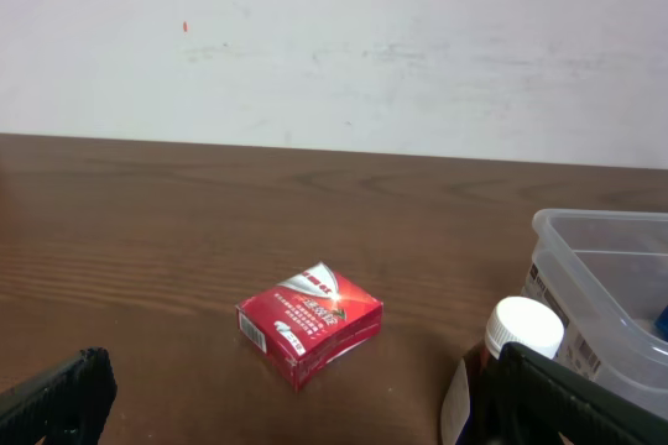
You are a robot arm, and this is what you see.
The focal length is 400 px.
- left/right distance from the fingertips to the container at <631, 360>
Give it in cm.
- 17.6 cm right or so.
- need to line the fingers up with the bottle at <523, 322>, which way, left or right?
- For the bottle at <523, 322>, it's right.
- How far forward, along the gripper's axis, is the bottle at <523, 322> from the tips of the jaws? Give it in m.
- Still 0.074 m.
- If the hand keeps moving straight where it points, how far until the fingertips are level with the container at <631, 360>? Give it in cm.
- 8.5 cm forward.
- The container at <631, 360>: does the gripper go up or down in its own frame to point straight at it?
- Go down.
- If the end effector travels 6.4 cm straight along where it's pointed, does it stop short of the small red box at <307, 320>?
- yes
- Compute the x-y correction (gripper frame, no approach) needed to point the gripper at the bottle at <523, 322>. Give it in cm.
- The gripper should go 10.6 cm right and 4.9 cm down.
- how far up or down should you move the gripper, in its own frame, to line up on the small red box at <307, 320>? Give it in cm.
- It's 11.1 cm down.
